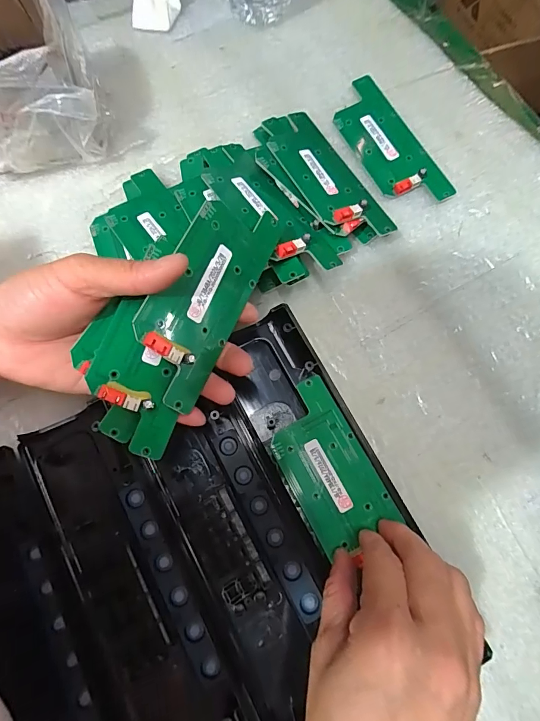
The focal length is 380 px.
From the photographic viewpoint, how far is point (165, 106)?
13.28 inches

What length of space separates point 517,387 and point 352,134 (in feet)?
0.819

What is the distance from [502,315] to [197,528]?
0.274m

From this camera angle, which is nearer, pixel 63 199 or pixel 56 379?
pixel 56 379

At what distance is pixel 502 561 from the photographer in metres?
0.249

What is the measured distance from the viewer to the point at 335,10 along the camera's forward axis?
1.227 feet

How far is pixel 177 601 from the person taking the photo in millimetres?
236

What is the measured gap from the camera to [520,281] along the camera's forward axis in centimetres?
30.2

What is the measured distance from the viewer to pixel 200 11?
36.7 centimetres

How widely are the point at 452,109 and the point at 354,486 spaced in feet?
1.117

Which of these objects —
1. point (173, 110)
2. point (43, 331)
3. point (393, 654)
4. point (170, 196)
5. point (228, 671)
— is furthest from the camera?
point (173, 110)

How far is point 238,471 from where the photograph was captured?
0.256 meters

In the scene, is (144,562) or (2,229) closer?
(144,562)

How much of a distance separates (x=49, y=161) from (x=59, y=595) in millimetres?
318

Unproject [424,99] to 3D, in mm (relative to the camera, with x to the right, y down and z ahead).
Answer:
(140, -236, 346)

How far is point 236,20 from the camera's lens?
363 mm

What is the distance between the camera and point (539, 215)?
0.317 meters

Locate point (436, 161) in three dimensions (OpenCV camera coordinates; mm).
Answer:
(144, -172, 331)

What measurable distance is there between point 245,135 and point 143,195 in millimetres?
105

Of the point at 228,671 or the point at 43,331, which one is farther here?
the point at 228,671

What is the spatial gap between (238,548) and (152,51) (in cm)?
42.7

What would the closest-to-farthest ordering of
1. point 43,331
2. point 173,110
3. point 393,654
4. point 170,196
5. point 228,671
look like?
point 393,654
point 43,331
point 228,671
point 170,196
point 173,110

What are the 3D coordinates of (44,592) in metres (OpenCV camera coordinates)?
(-0.140, 0.145, 0.236)
